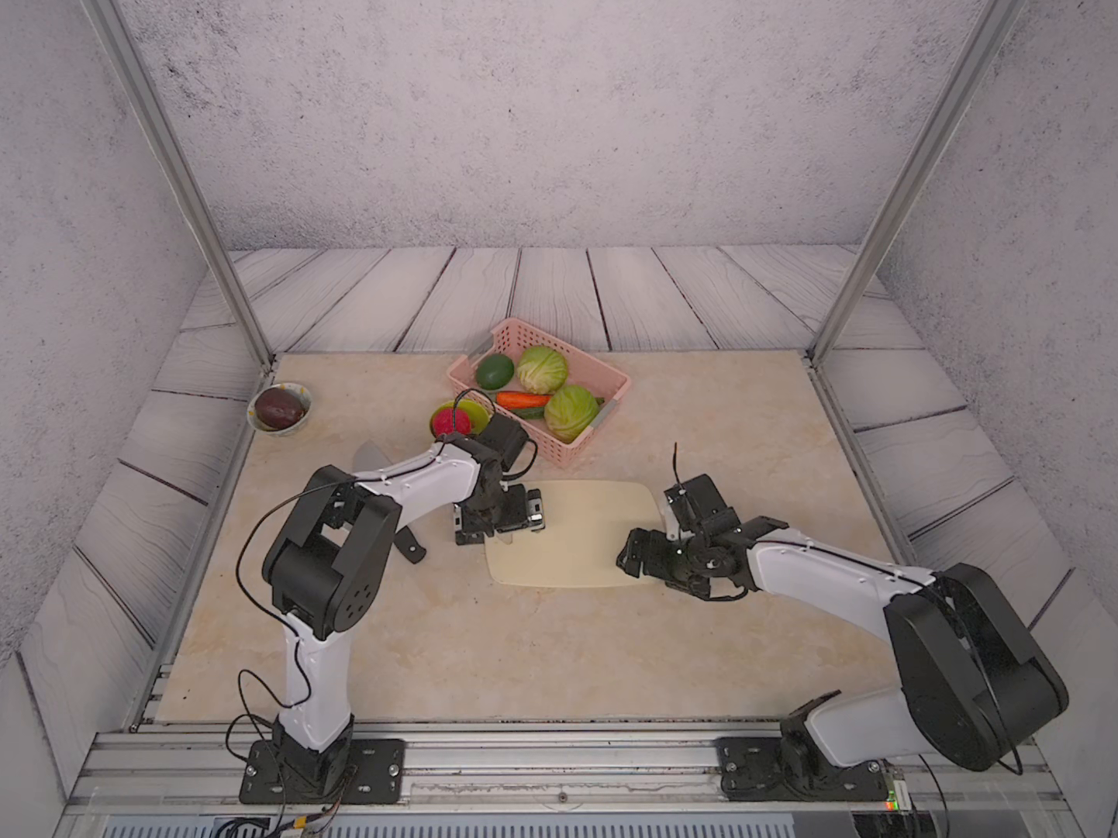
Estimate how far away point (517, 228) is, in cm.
104.8
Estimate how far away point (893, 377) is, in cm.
104.0
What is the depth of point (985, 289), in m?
0.838
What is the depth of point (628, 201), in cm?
100.9
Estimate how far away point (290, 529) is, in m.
0.539
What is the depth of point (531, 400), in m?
1.119
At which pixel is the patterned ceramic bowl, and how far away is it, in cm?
(302, 391), 111.8 cm
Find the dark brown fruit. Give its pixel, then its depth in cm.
(277, 407), 106.5 cm
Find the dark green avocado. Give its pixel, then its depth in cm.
(494, 370), 115.0 cm
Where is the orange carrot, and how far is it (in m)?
(508, 399), 1.120 m
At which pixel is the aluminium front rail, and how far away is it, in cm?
(562, 774), 75.6 cm
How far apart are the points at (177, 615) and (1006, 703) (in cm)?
102.9
